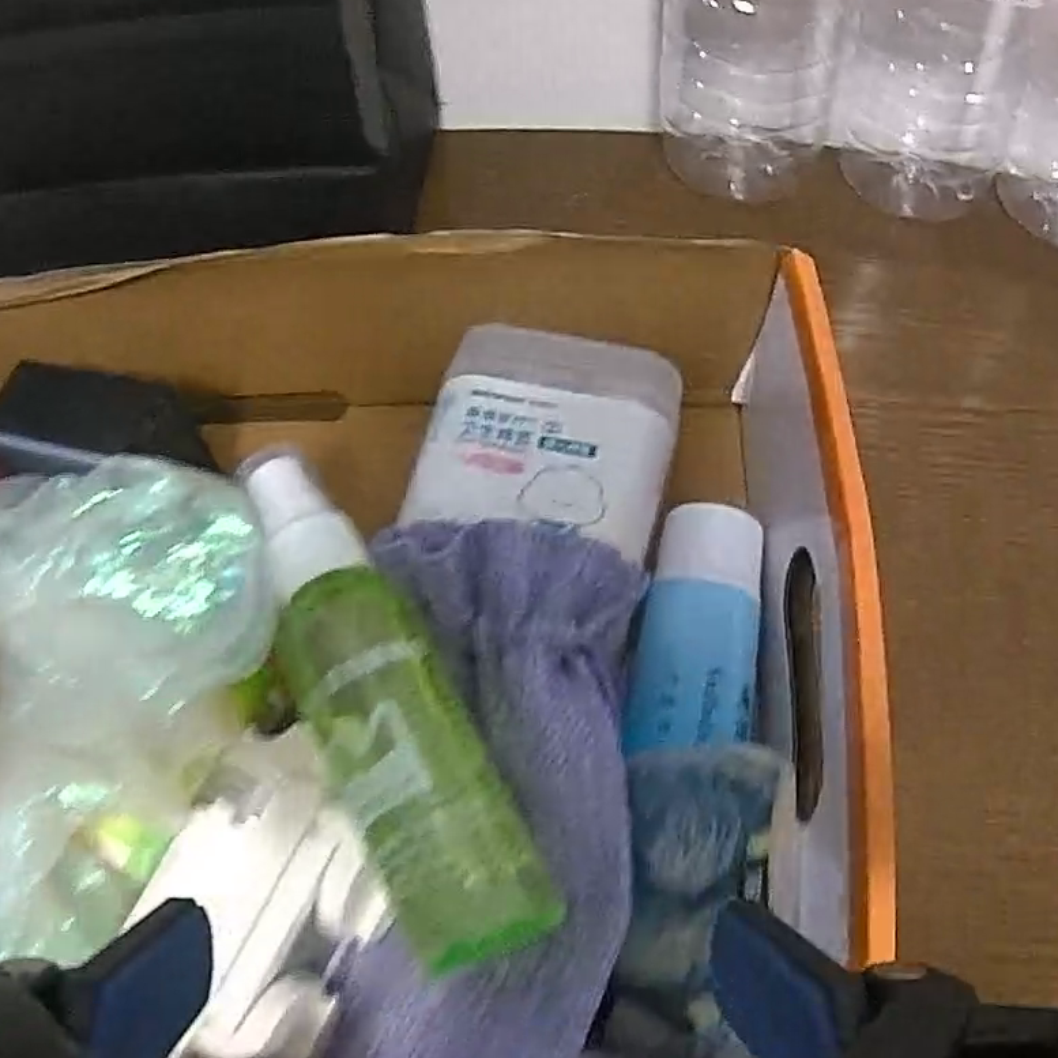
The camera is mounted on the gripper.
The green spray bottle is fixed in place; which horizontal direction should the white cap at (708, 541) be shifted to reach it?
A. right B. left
B. left
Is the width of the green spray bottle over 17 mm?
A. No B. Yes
B. Yes
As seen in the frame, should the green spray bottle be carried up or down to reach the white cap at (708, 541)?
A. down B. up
B. up
